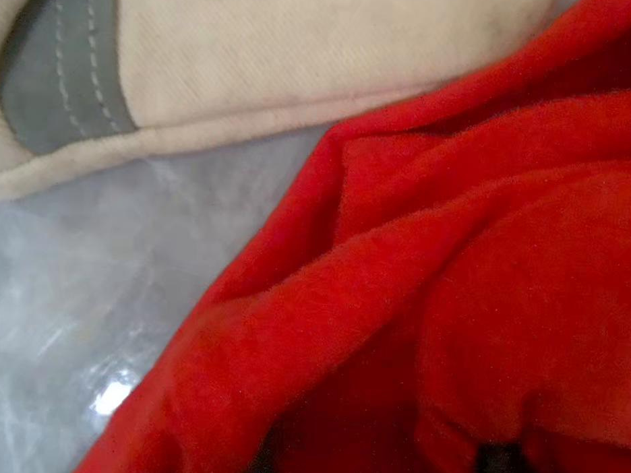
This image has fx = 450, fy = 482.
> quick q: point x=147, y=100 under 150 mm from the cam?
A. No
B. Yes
B. Yes
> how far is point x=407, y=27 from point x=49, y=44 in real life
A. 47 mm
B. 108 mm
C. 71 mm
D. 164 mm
C. 71 mm
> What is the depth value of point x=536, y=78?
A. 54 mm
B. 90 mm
B. 90 mm
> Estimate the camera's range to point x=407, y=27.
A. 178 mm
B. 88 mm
B. 88 mm
